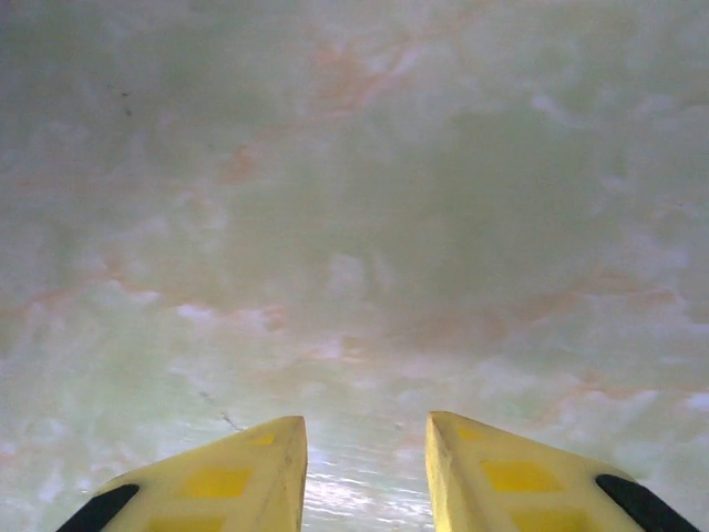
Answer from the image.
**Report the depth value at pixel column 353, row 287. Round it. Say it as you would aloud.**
fifteen centimetres

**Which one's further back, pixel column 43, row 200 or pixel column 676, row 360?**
pixel column 43, row 200

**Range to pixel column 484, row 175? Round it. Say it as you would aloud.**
fifteen centimetres

